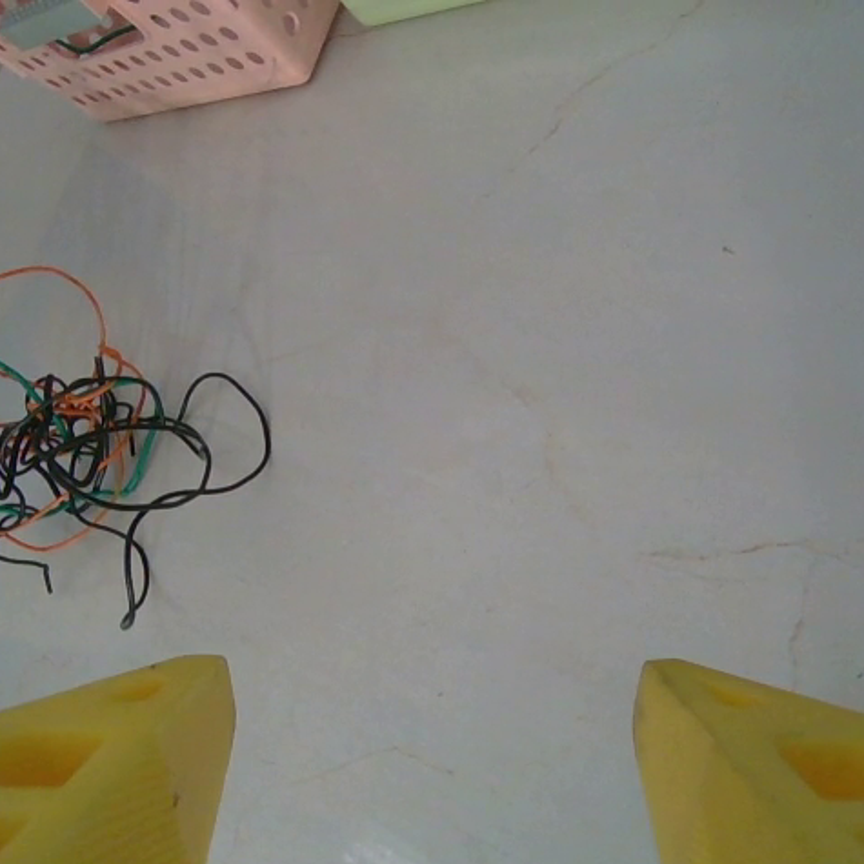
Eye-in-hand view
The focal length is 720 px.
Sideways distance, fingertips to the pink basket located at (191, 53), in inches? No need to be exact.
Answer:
That's 4 in to the left.
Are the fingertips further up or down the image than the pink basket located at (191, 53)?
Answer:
The fingertips are further down in the image.
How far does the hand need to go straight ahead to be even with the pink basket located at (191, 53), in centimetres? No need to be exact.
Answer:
Approximately 30 cm.
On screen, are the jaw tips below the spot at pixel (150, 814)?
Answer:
No.
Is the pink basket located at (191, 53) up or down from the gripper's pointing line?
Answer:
You'd move up.
